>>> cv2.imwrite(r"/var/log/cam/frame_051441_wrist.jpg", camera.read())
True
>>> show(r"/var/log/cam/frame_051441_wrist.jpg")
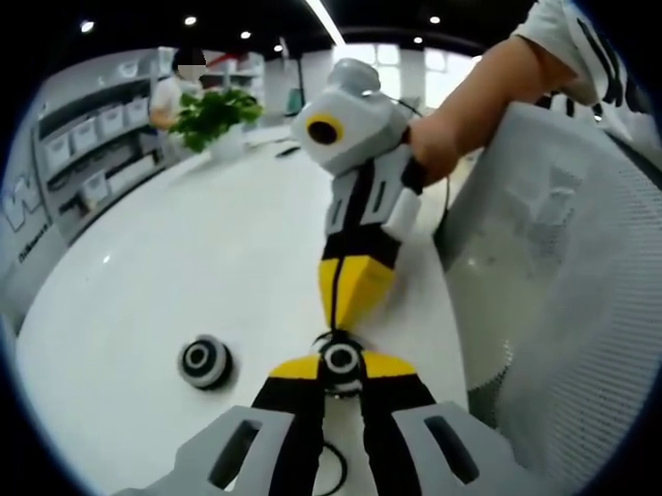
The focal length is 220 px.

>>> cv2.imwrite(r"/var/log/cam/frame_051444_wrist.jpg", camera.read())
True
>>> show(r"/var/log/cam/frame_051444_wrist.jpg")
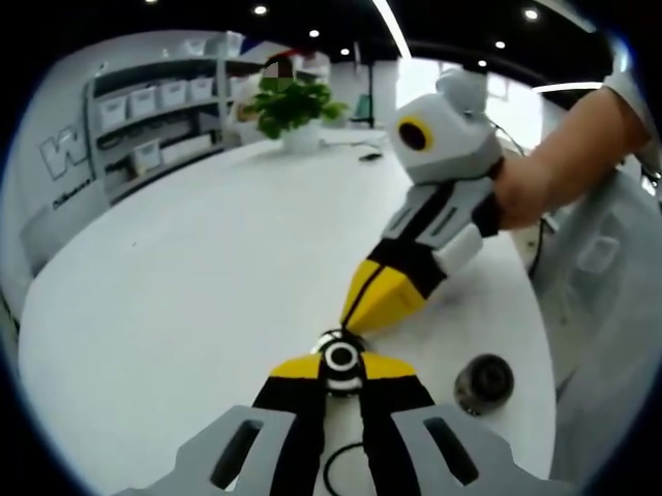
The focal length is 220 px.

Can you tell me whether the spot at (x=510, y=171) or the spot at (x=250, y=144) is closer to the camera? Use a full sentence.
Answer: Of the spot at (x=250, y=144) and the spot at (x=510, y=171), the one nearer the lens is the spot at (x=510, y=171).
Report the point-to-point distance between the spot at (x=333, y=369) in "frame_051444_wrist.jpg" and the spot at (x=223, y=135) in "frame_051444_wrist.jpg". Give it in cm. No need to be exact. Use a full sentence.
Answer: Taking depth into account, the spot at (x=333, y=369) in "frame_051444_wrist.jpg" and the spot at (x=223, y=135) in "frame_051444_wrist.jpg" are 260 centimeters apart.
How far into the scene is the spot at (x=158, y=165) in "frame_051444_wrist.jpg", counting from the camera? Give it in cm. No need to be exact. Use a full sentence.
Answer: The camera sees the spot at (x=158, y=165) in "frame_051444_wrist.jpg" at a depth of 149 centimeters.
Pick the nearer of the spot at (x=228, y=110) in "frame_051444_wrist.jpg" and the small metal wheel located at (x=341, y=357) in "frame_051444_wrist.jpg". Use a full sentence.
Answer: Between the spot at (x=228, y=110) in "frame_051444_wrist.jpg" and the small metal wheel located at (x=341, y=357) in "frame_051444_wrist.jpg", the one more in the foreground is the small metal wheel located at (x=341, y=357) in "frame_051444_wrist.jpg".
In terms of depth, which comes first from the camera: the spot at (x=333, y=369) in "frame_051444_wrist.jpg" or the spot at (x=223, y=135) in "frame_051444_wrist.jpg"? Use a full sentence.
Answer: Weighing the spot at (x=333, y=369) in "frame_051444_wrist.jpg" against the spot at (x=223, y=135) in "frame_051444_wrist.jpg" for camera distance, the nearer is the spot at (x=333, y=369) in "frame_051444_wrist.jpg".
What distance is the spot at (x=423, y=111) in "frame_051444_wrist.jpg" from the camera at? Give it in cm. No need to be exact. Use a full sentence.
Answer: The spot at (x=423, y=111) in "frame_051444_wrist.jpg" is at a depth of 11 centimeters.
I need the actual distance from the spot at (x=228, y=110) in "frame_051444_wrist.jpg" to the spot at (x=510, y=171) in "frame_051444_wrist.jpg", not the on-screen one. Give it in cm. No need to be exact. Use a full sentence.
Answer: Taking depth into account, the spot at (x=228, y=110) in "frame_051444_wrist.jpg" and the spot at (x=510, y=171) in "frame_051444_wrist.jpg" are 257 centimeters apart.
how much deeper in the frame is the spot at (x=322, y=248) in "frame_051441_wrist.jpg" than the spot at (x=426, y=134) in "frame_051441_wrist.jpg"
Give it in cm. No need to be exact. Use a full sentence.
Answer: Behind the spot at (x=426, y=134) in "frame_051441_wrist.jpg", at a greater camera distance, sits the spot at (x=322, y=248) in "frame_051441_wrist.jpg", by 7 centimeters.
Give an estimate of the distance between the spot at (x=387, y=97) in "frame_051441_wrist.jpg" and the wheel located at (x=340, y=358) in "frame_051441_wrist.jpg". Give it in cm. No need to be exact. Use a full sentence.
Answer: As the crow flies, the spot at (x=387, y=97) in "frame_051441_wrist.jpg" to the wheel located at (x=340, y=358) in "frame_051441_wrist.jpg" is 19 centimeters.
